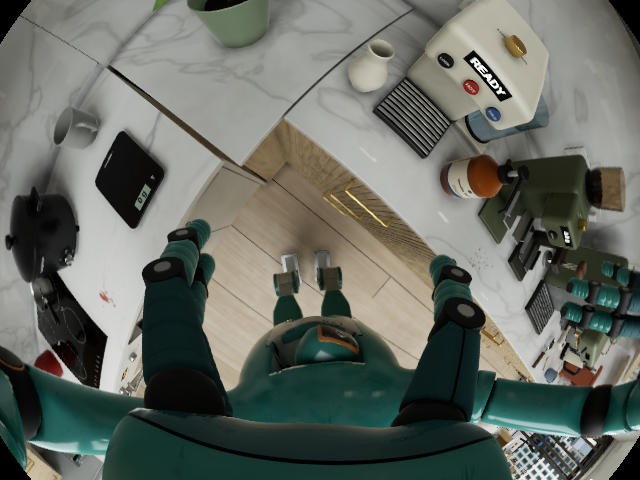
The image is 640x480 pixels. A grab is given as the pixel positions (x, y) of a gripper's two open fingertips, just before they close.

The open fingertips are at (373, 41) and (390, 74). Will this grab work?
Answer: Yes

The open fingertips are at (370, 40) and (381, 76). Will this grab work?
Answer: Yes

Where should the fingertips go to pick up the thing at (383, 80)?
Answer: [[358, 52], [391, 69]]

